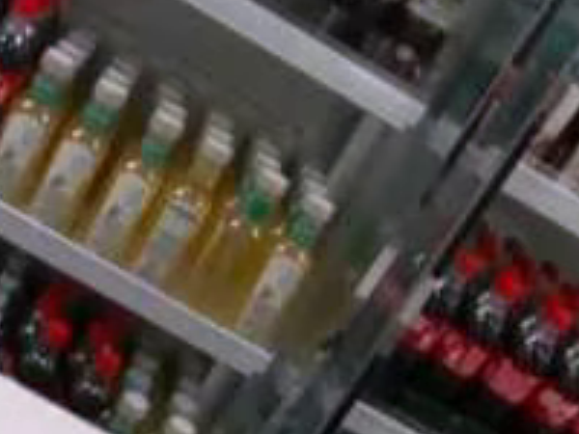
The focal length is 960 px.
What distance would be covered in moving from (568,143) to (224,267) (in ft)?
1.48

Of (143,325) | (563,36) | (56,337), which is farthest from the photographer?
(143,325)

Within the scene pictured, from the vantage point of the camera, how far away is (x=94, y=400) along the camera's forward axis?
3.915 feet

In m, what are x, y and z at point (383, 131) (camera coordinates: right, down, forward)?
(0.139, -0.132, 1.532)

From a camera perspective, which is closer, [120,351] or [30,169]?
[30,169]

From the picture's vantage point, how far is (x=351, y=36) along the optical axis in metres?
1.19

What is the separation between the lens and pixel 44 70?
1.11 m

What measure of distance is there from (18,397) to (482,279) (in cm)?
77.2

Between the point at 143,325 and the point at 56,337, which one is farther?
the point at 143,325

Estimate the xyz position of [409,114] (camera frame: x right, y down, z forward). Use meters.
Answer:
(0.135, -0.120, 1.153)

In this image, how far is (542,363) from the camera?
126.6 cm

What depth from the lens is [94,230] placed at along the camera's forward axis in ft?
3.80

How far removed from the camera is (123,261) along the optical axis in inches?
46.27

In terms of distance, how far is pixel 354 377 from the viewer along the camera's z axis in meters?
1.12

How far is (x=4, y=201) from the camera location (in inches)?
44.59

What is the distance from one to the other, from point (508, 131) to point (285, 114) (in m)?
0.52

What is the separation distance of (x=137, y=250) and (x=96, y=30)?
0.43 meters

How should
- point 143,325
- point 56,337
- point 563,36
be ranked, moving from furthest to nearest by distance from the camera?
1. point 143,325
2. point 56,337
3. point 563,36

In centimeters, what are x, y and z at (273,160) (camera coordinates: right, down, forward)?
(-2.5, -7.2, 123.7)

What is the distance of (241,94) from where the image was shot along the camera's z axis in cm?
149.5

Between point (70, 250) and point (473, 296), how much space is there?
506mm

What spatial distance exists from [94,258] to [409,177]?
1.262 feet
